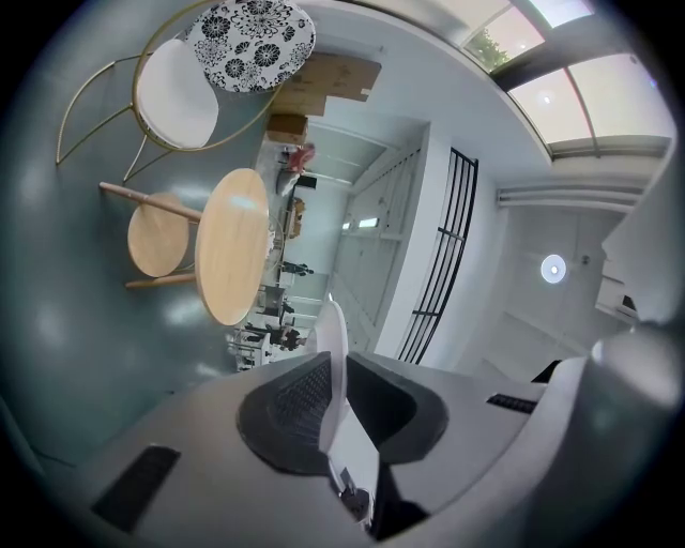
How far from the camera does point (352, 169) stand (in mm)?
4777

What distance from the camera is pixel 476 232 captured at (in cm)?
260.7

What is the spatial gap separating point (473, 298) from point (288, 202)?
6.55 metres

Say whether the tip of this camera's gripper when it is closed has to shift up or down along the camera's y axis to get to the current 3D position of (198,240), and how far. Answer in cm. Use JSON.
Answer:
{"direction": "up", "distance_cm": 12.6}

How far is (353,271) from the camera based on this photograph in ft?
16.21

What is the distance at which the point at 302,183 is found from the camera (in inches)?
214.55

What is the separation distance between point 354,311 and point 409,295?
210.8cm

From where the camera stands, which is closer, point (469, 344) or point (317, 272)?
point (469, 344)

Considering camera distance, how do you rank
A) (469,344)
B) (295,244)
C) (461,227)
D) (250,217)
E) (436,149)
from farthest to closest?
(295,244)
(469,344)
(461,227)
(436,149)
(250,217)

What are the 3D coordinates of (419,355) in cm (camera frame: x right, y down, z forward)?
(168.2, 172.9, 300.2)

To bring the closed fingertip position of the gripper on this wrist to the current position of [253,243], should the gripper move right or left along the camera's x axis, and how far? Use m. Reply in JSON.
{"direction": "left", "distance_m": 0.368}

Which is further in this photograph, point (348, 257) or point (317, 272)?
point (317, 272)

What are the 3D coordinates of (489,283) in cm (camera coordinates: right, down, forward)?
(339.1, 20.1, 287.3)

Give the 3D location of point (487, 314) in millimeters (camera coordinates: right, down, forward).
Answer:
(3398, 919, 2888)

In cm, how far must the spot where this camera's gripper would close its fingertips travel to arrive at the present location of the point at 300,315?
798.7

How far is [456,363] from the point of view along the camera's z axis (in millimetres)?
3323

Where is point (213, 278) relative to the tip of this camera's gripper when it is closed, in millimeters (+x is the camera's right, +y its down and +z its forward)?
(-337, -41, 251)

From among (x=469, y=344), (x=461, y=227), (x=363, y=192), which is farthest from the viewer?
(x=363, y=192)

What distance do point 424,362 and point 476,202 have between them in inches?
142.05

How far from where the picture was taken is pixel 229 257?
43.8cm

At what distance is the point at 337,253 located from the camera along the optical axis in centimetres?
703.1

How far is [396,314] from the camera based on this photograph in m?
2.42

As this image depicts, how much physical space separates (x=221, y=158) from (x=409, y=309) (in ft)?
9.94

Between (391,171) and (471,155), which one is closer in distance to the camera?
(471,155)

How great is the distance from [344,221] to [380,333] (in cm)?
531.4

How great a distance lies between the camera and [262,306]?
179.03 inches

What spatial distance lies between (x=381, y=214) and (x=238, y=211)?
3563 mm
